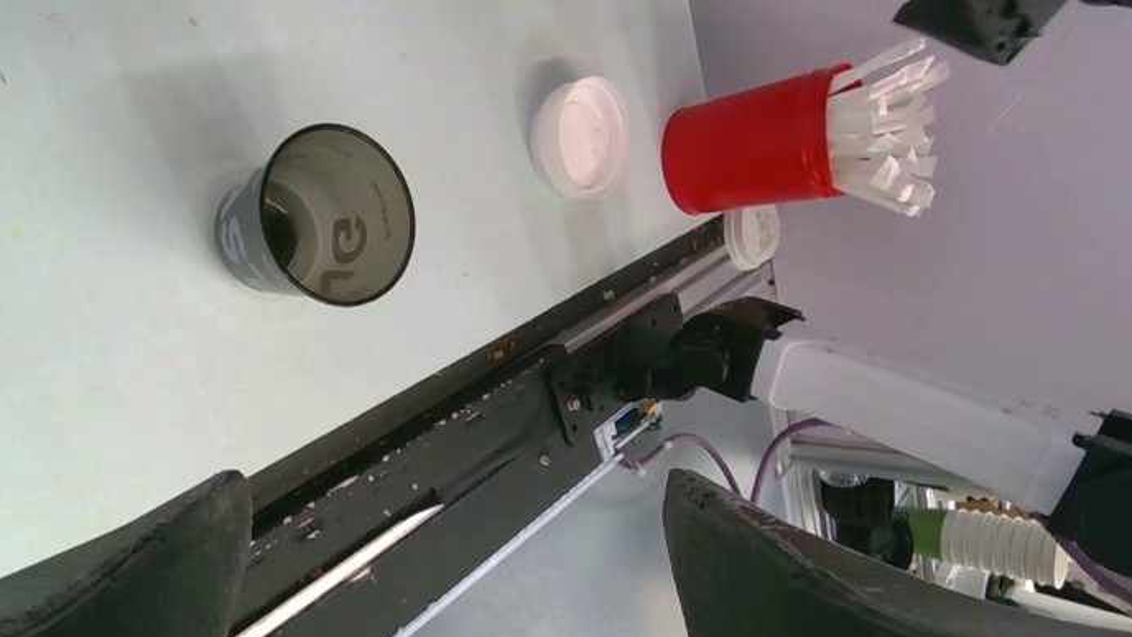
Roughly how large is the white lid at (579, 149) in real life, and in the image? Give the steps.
Actual span ≈ 8.7 cm
Endpoints: (579, 81), (579, 196)
Span in the image = 196 − 81 = 115 px
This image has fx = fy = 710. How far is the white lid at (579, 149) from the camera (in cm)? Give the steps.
Distance = focal length × actual span / span in the image = 710 × 8.7 / 115 = 53.7 cm
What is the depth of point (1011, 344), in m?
0.70
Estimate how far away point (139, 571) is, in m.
0.10
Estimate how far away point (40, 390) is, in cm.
34.9
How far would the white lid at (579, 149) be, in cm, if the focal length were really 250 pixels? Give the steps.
Distance = focal length × actual span / span in the image = 250 × 8.7 / 115 = 18.9 cm
